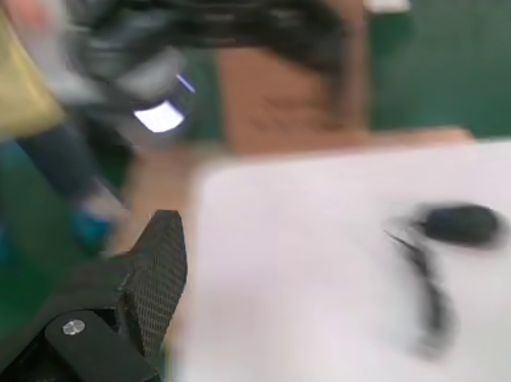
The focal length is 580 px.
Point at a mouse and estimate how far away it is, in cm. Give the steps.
Location: (461, 224)
Edges: (416, 225), (503, 225)
Span in the image = 503 - 416 = 87 px
Physical span ≈ 9.0 cm
Distance = focal length × physical span / span in the image = 580 × 9.0 / 87 = 60.0 cm
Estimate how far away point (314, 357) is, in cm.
49.1
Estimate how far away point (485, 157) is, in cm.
72.2
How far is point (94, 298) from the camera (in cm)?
10.7
